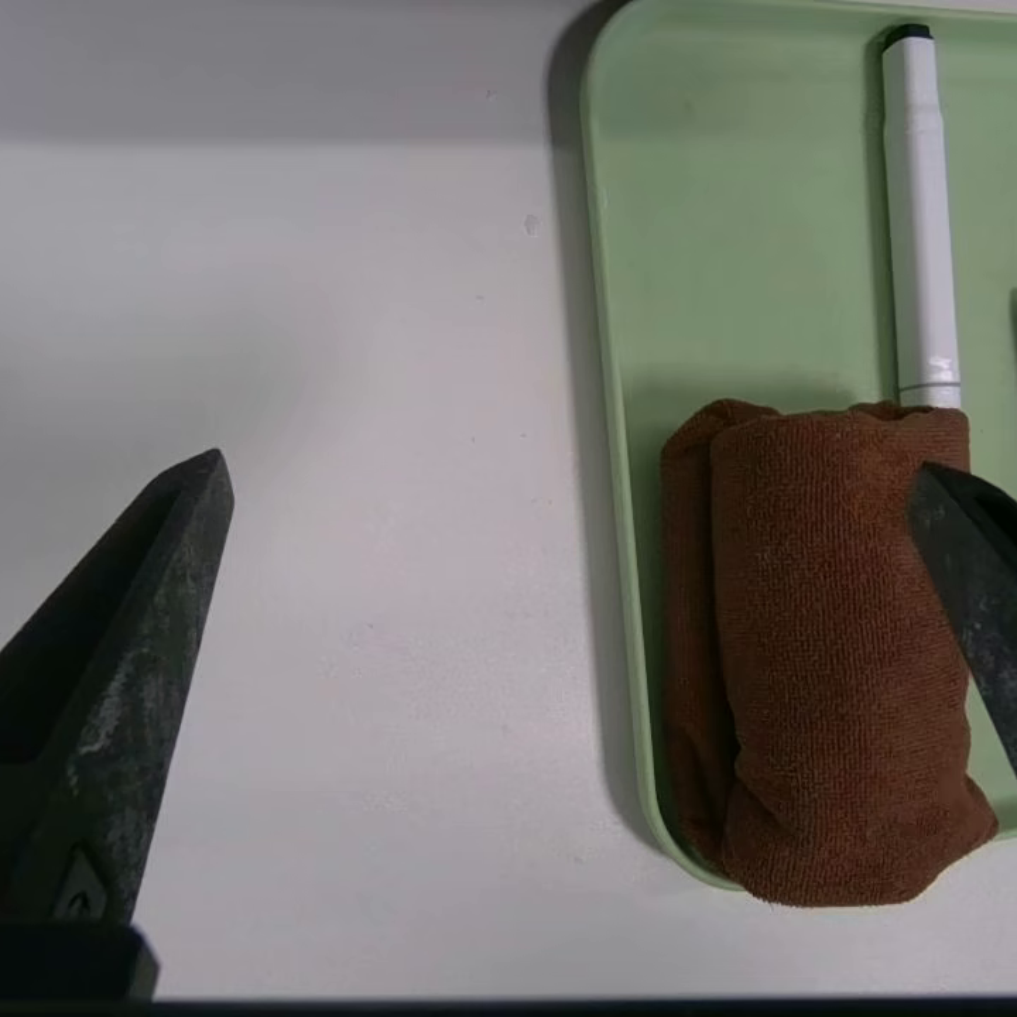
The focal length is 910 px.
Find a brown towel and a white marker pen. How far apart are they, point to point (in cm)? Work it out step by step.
Brown towel: pixel (832, 803), depth ≈ 22.2 cm
White marker pen: pixel (908, 51), depth ≈ 28.6 cm
Offset in the image plane ≈ 22.3 cm
Depth offset = 28.6 − 22.2 = 6.4 cm
Total distance = √(offset in the image plane² + depth offset²) = √(22.3² + 6.4²) = 23.2 cm
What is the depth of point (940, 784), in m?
0.228
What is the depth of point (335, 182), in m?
0.256
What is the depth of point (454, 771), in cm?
25.6
